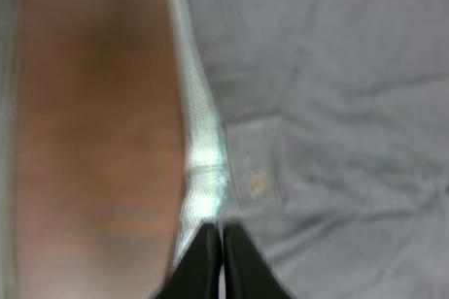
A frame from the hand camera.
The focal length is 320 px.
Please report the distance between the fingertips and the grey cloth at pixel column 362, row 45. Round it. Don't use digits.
eleven inches

